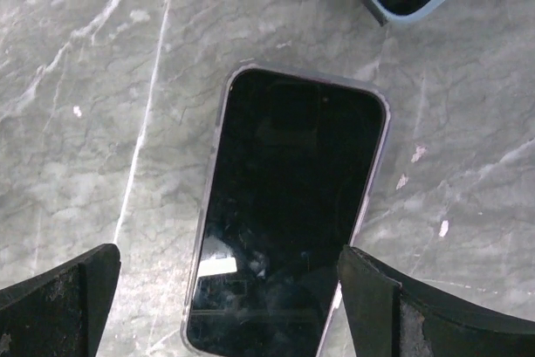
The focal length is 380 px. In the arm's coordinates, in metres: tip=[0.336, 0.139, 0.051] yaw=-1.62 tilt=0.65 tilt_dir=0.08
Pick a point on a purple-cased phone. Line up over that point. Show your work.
Purple-cased phone: at (287, 218)
Spot straight below the gripper: (238, 230)
Error right in the picture ~ 0.024 m
Error up in the picture ~ 0.007 m
Picture right, in the arm's axes = (cos(yaw), sin(yaw)) = (cos(-1.62), sin(-1.62)) = (-0.049, -0.999)
Picture up, in the arm's axes = (-sin(yaw), cos(yaw)) = (0.999, -0.049)
Move = error right * picture right + error up * picture up = 0.024 * (-0.049, -0.999) + 0.007 * (0.999, -0.049) = (0.006, -0.024) m
Goal = tip + move = (0.336, 0.139) + (0.006, -0.024) = (0.342, 0.115) m
Length of the move = sqrt(0.006**2 + (-0.024)**2) = 0.025 m
Lined up already (within 0.02 m)? 0.025 >= 0.02, so no
